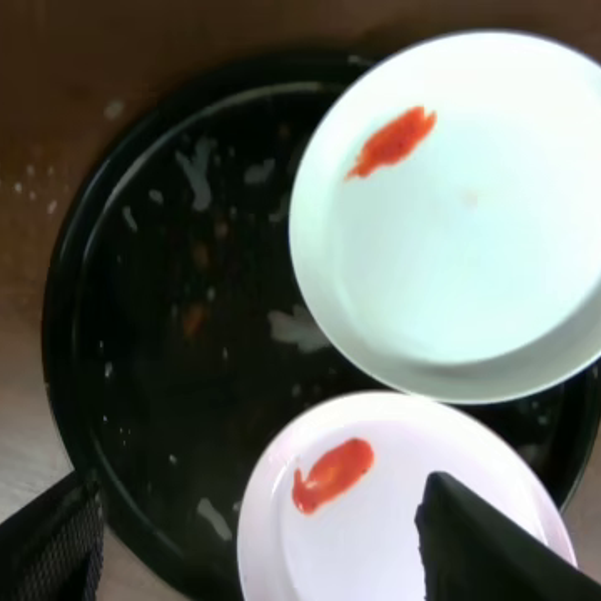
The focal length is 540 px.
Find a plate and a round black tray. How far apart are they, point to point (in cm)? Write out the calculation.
Plate: pixel (481, 242), depth ≈ 28.9 cm
Round black tray: pixel (176, 383), depth ≈ 38.4 cm
Offset in the image plane ≈ 19.9 cm
Depth offset = 38.4 − 28.9 = 9.5 cm
Distance = √(offset in the image plane² + depth offset²) = √(19.9² + 9.5²) = 22.1 cm
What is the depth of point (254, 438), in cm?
36.1
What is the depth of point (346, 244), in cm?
32.1
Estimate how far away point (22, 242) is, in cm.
44.8
